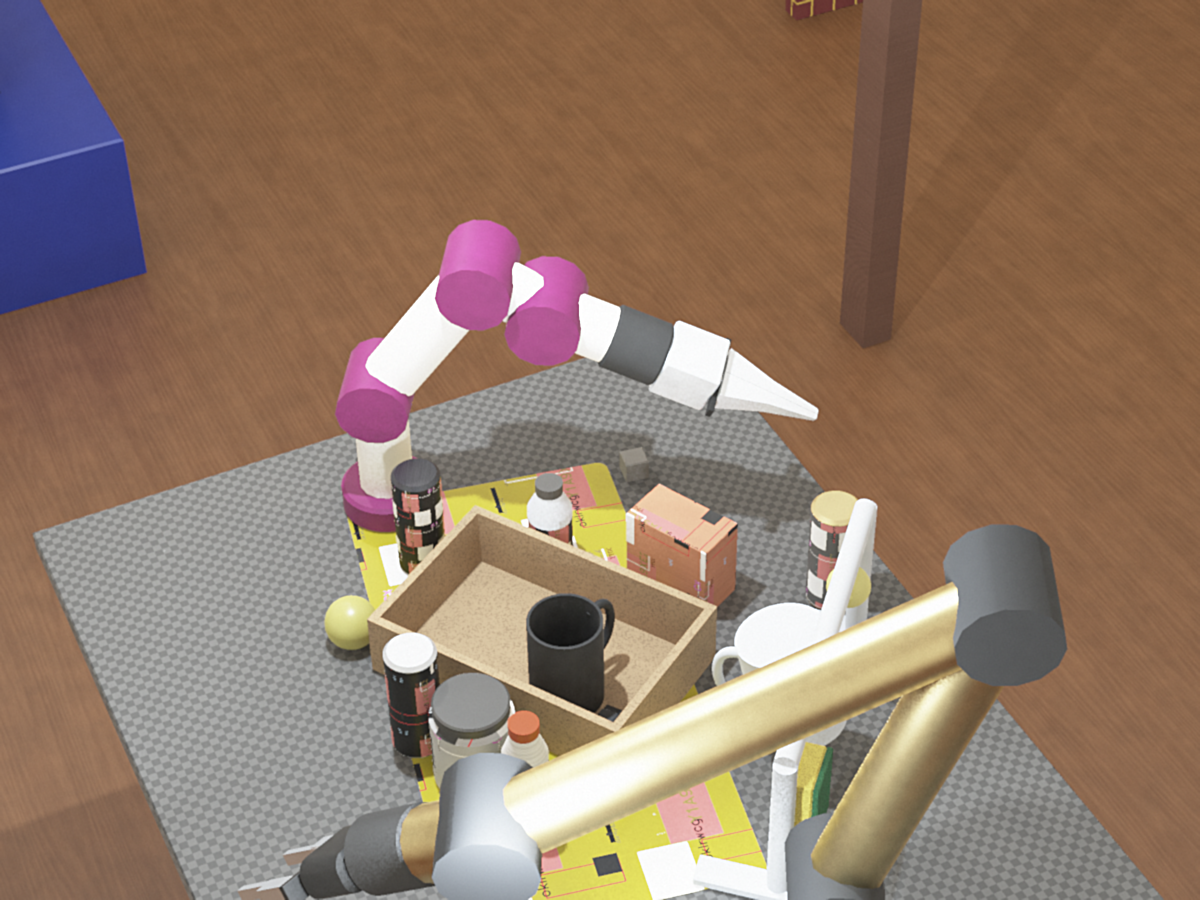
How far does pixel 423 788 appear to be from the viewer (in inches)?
90.55

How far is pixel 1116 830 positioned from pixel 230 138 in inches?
85.56

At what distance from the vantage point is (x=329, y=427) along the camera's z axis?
3.730 metres

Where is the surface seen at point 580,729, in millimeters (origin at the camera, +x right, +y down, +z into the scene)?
(-19, 276, 2283)

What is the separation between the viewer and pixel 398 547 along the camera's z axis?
8.231 ft

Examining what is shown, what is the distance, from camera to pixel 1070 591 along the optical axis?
3.432 meters

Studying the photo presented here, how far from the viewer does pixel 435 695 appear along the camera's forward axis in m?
2.247

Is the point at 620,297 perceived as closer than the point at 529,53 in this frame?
Yes

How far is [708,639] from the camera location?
239.2 cm

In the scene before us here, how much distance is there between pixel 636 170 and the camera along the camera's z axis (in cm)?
426.0

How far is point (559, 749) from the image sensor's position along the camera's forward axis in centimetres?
232.3

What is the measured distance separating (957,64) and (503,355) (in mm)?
1236

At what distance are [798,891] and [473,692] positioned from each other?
16.86 inches

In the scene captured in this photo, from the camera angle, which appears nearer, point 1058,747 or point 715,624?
point 715,624

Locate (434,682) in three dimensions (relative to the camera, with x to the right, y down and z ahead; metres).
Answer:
(-0.163, 0.229, 2.270)

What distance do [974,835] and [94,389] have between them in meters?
2.024

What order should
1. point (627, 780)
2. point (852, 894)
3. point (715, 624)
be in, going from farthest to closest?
point (715, 624), point (852, 894), point (627, 780)
